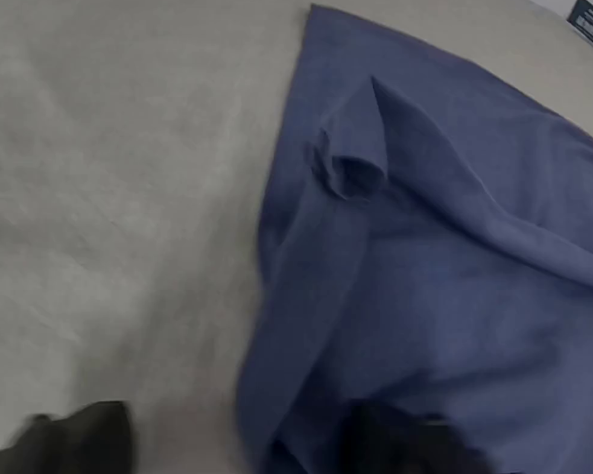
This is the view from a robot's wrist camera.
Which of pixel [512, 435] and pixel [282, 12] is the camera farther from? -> pixel [282, 12]
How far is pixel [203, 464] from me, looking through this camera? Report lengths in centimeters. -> 9.7
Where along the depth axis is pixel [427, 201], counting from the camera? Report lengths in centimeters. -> 16.6
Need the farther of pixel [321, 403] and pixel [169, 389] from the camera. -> pixel [321, 403]
